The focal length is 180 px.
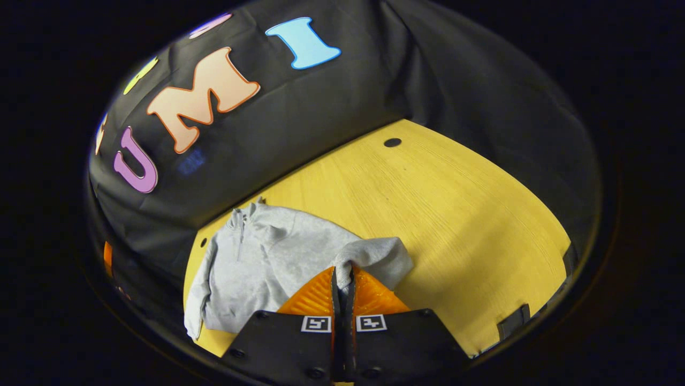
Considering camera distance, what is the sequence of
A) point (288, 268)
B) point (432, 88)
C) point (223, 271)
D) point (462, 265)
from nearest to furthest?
point (462, 265) < point (288, 268) < point (223, 271) < point (432, 88)

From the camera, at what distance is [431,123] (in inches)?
23.46

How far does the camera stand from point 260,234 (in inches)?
15.74

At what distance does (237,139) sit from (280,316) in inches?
23.41

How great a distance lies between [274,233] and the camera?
0.37 meters

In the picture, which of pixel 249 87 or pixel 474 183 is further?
pixel 249 87

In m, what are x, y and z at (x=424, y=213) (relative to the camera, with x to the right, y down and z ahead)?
(0.149, 0.034, 0.292)

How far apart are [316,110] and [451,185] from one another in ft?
1.52

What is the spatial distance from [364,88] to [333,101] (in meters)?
0.12

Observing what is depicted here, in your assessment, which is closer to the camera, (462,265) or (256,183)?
(462,265)

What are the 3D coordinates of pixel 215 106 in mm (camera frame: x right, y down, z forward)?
(-416, -334, 366)

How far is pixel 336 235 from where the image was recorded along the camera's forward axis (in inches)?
12.70

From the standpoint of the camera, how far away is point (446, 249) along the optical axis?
22.7 centimetres

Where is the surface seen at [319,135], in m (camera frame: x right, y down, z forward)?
(-0.081, -0.237, 0.549)

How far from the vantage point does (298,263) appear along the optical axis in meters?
0.29

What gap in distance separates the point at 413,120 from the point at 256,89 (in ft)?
1.96

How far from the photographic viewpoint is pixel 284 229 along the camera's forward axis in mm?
385

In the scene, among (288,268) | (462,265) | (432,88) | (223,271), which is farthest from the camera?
(432,88)

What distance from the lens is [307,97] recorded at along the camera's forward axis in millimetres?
452

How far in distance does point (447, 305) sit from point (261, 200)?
2.028 feet

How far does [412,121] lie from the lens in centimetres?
59.8

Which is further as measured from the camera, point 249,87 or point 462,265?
point 249,87

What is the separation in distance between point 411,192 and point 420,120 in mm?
457
